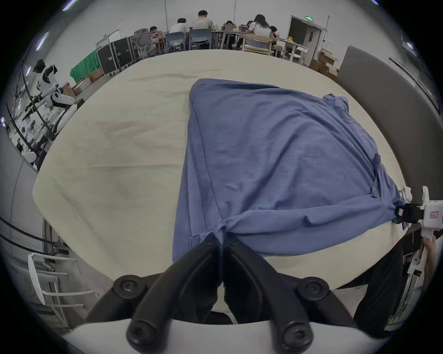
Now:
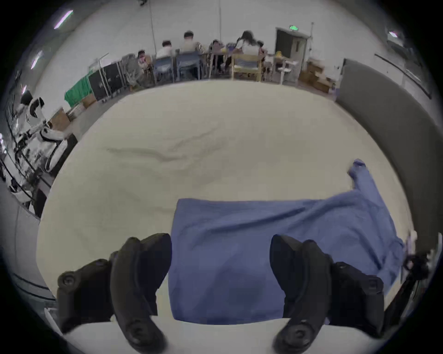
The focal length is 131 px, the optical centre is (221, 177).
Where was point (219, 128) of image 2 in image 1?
[228, 68]
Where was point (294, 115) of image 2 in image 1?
[288, 72]
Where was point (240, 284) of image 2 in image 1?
[238, 118]
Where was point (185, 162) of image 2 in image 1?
[203, 77]
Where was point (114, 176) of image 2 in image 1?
[145, 86]
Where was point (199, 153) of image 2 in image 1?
[213, 74]
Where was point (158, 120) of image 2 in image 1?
[180, 64]
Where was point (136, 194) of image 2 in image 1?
[164, 88]
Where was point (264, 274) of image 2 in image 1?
[257, 117]
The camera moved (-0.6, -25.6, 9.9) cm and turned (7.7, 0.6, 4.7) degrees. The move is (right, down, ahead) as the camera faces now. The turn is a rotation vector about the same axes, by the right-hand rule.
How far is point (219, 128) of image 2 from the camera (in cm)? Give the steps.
Match in image 1: (228, 68)
Lens distortion: too large to triangulate
Estimated depth ≈ 39.9 cm
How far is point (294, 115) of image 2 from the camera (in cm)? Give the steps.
Match in image 1: (288, 72)
Lens distortion: too large to triangulate
Estimated depth ≈ 48.6 cm
